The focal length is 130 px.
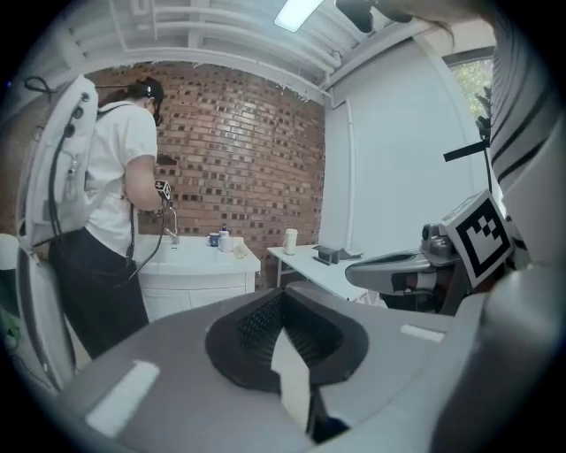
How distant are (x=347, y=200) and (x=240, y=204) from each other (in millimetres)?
908

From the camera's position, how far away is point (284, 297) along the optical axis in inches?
3.88

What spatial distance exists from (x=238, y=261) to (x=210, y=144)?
2.776 feet

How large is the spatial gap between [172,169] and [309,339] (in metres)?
1.107

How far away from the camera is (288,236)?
93.0 cm

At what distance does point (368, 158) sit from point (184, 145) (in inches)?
55.01

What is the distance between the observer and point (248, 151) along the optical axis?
3.138 feet

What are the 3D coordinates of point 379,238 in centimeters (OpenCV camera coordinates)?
(72.6, 9.7, 86.7)

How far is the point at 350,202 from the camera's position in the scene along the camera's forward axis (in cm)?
105.7

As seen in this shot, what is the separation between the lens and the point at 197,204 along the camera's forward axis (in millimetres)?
848

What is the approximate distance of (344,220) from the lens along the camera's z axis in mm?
1138

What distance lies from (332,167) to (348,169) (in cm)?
19.7

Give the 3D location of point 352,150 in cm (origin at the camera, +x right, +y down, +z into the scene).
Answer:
(61.3, -65.7, 100.5)

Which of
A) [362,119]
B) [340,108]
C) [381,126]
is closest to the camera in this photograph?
[381,126]

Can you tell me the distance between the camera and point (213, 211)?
0.909m

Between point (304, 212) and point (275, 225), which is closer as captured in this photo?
point (275, 225)

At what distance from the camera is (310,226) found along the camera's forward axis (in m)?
1.369

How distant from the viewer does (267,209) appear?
111.5 cm

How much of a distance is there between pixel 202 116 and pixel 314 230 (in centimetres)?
143.5

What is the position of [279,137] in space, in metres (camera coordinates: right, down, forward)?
(-0.024, -0.776, 1.051)

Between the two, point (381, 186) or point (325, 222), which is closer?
point (381, 186)

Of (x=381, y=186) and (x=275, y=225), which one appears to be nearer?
(x=381, y=186)

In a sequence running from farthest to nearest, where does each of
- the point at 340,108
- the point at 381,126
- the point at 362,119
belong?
1. the point at 340,108
2. the point at 362,119
3. the point at 381,126
